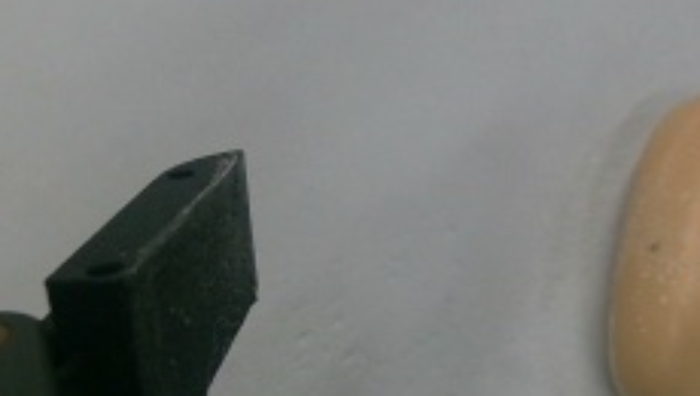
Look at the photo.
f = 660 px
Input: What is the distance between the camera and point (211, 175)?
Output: The distance from the camera to point (211, 175) is 0.098 meters.
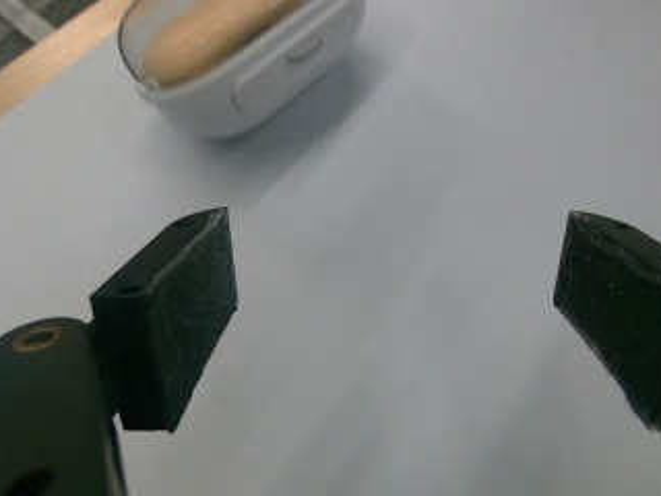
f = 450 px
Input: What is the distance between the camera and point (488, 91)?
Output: The distance from the camera to point (488, 91) is 0.255 meters.
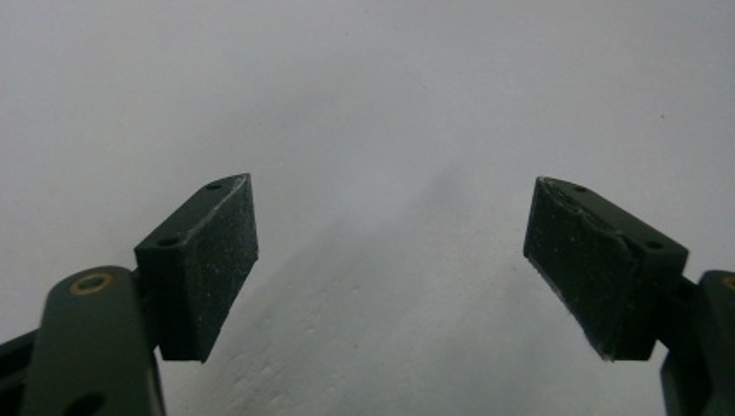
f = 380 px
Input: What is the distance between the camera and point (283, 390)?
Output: The distance from the camera to point (283, 390) is 0.117 meters.
